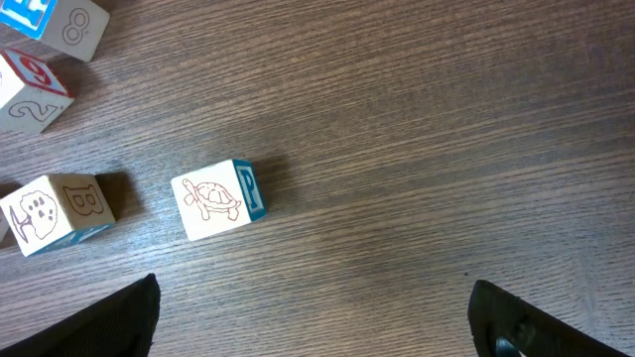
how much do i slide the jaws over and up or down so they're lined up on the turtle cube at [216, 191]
43 mm to the left and 6 mm up

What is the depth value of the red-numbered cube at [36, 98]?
Approx. 163 mm

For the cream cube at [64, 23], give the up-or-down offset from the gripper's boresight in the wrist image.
75 mm up

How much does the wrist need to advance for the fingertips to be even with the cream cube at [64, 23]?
Approx. 103 mm

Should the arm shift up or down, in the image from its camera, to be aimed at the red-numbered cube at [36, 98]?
Up

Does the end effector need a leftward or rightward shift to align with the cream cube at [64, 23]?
Left

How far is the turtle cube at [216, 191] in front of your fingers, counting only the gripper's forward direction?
Approx. 54 mm

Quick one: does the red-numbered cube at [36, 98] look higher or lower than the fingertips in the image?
Higher

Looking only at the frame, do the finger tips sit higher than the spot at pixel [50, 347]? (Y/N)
Y

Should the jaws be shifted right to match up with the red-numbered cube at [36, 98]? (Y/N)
N

